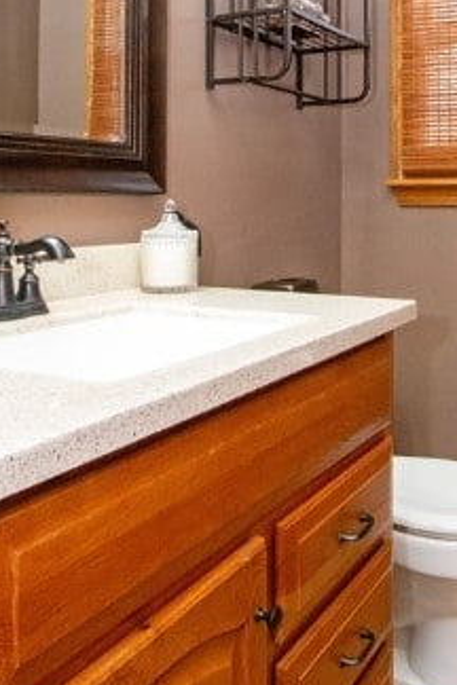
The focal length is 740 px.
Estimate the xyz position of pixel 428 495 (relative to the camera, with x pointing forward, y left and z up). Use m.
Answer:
(1.80, -0.47, -0.34)

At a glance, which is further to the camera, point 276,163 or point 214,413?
point 276,163

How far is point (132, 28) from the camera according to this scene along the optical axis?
4.94ft

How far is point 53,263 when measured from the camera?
1369mm

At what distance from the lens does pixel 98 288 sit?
4.89 feet

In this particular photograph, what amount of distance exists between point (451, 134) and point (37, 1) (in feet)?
4.37

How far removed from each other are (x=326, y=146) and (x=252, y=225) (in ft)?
1.63

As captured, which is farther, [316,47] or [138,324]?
[316,47]

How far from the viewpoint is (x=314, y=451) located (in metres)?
1.12

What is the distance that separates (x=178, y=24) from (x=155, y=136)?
0.29 m

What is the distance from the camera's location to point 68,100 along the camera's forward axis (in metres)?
1.41

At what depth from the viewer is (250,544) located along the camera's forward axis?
1000mm

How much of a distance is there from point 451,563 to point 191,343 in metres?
0.76

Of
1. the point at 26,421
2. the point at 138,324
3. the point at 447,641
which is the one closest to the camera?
the point at 26,421

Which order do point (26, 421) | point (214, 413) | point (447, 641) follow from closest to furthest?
point (26, 421) < point (214, 413) < point (447, 641)

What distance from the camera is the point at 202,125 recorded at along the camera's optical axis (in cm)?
175

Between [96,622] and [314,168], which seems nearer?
[96,622]

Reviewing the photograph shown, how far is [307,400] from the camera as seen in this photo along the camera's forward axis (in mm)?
1087

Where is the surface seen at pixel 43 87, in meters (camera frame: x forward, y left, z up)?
(1.36, 0.34, 0.47)

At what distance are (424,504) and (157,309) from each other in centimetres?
78

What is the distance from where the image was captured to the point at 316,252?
228cm

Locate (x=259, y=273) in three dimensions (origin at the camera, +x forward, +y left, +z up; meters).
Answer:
(2.04, -0.08, 0.19)

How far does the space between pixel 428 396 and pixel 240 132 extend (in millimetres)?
1041
